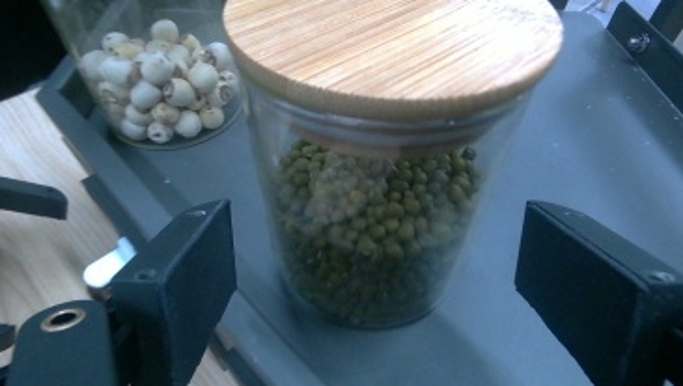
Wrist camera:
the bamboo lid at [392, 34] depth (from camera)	7.4 centimeters
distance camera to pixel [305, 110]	6.8 centimeters
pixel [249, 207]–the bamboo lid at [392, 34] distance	10.2 centimeters
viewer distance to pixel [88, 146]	15.3 centimeters
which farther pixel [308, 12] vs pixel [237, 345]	pixel [237, 345]
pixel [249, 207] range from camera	15.9 centimeters
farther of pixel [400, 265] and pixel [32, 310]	pixel [32, 310]
